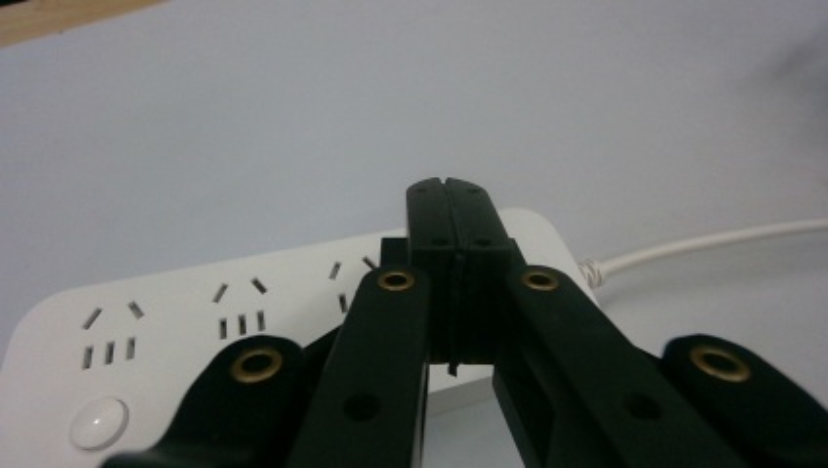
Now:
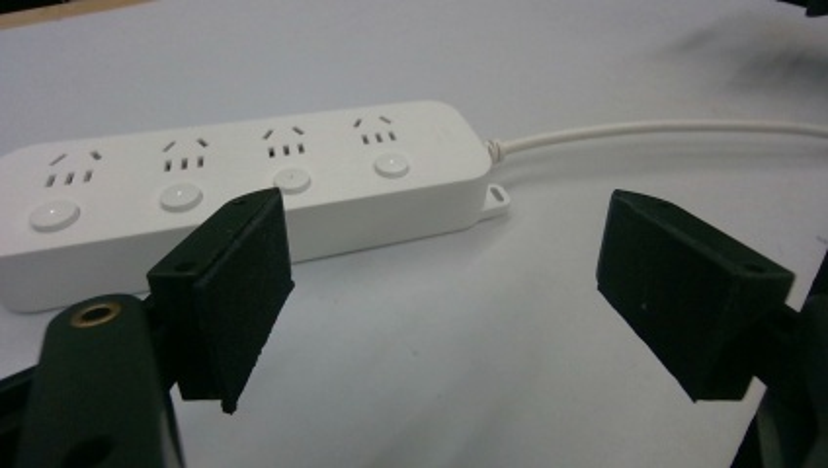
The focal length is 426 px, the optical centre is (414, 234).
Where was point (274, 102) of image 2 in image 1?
[319, 167]
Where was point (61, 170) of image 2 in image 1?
[98, 338]
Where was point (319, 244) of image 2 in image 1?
hidden
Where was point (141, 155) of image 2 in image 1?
[189, 309]
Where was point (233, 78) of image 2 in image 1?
[268, 129]
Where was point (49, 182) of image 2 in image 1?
[87, 360]
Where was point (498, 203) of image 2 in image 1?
hidden
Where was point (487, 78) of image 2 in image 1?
[559, 128]
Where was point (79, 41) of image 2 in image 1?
[84, 69]
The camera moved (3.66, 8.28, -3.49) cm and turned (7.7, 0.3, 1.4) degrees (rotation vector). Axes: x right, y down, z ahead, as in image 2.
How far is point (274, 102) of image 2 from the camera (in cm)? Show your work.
In image 1: (319, 167)
Lens distortion: small
Without the rotation = (319, 167) rotated by (-7.7, -0.3, -1.4) degrees = (317, 227)
Parallax in y = 227 - 102 = 125 px
Pixels from centre = 227 - 234 = -7 px
Depth = (focal length * move down - pixels from centre * move ahead) / parallax = (426 * 8.28 - (-7) * (-3.49)) / 125 = (3527.28 - 24.43) / 125 = 3502.85 / 125 = 28.0 cm
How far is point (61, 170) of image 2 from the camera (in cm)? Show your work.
In image 1: (98, 338)
Lens distortion: small
Without the rotation = (98, 338) rotated by (-7.7, -0.3, -1.4) degrees = (84, 410)
Parallax in y = 410 - 170 = 240 px
Pixels from centre = 410 - 234 = 176 px
Depth = (focal length * move down - pixels from centre * move ahead) / parallax = (426 * 8.28 - 176 * (-3.49)) / 240 = (3527.28 - (-614.24)) / 240 = 4141.52 / 240 = 17.3 cm
